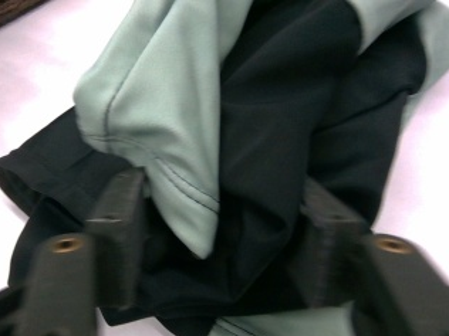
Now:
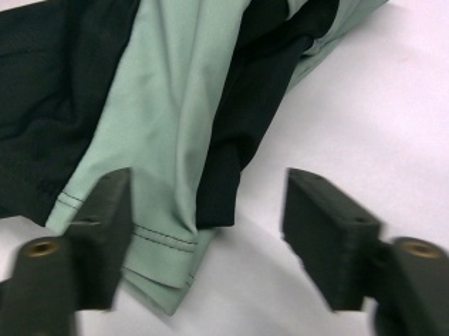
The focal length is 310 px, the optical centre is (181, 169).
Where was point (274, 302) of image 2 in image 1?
out of view
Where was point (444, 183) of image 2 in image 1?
out of view
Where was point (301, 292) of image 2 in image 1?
out of view
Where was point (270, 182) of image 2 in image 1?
hidden
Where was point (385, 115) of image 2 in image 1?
out of view
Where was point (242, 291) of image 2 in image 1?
out of view
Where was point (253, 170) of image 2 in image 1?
hidden
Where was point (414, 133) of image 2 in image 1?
out of view
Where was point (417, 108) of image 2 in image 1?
out of view
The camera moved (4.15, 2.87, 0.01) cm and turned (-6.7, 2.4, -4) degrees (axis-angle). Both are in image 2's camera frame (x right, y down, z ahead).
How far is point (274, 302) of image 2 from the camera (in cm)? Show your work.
Match in image 1: out of view, so can't triangulate
Depth by eye ≈ 11.7 cm
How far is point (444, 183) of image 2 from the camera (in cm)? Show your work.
Match in image 1: out of view, so can't triangulate
Depth by eye ≈ 13.7 cm
